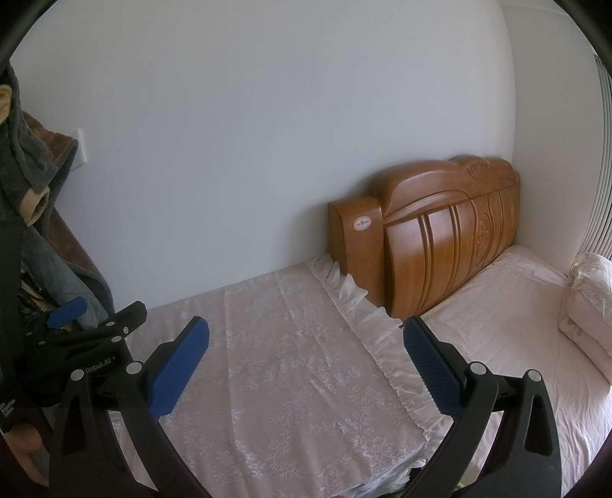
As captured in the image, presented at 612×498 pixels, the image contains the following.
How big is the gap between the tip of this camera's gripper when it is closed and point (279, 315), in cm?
43.5

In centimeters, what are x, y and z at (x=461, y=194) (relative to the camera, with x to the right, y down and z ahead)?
(60.8, -22.9, 75.3)

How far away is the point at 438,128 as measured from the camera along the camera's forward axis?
0.691 m

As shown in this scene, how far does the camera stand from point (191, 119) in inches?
16.87

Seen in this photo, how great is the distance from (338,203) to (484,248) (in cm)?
84.0

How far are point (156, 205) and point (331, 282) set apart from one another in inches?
19.24

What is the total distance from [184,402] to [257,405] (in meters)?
0.152

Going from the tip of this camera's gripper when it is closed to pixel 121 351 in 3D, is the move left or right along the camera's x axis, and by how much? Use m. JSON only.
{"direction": "left", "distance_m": 0.102}

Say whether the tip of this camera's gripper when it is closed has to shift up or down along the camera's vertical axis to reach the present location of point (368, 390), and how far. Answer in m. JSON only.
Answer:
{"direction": "down", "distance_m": 0.209}

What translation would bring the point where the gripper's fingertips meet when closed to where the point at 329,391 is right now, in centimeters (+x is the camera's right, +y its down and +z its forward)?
(4.3, 21.1, 24.1)

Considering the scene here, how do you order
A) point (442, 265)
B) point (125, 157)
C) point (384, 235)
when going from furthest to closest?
point (442, 265) → point (384, 235) → point (125, 157)

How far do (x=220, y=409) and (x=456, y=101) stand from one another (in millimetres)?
1230

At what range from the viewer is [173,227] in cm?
52.2

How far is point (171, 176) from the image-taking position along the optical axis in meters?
0.469

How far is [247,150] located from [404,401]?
619 mm

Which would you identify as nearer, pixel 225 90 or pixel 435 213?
pixel 225 90

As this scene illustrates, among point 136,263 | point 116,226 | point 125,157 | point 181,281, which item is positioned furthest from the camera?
point 181,281

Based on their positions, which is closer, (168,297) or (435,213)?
(168,297)

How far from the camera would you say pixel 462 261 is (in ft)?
2.712

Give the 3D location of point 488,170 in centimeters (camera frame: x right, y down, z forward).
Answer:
(85.8, -38.7, 80.9)

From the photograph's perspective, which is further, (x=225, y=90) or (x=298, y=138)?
(x=298, y=138)

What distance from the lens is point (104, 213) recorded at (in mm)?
422

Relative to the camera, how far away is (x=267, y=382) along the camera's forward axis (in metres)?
0.396

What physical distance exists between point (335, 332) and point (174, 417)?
1.267 feet

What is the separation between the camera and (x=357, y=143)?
0.609 meters

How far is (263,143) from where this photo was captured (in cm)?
52.2

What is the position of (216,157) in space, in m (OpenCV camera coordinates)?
(-0.208, -0.224, 0.494)
